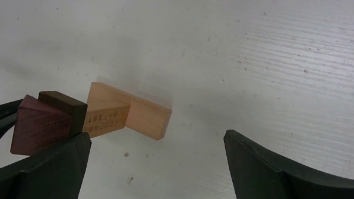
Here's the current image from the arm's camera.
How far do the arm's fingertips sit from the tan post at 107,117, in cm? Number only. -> 6.3
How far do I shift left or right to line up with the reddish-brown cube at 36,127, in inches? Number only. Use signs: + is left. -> 2.7
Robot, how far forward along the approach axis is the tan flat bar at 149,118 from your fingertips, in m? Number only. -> 0.052
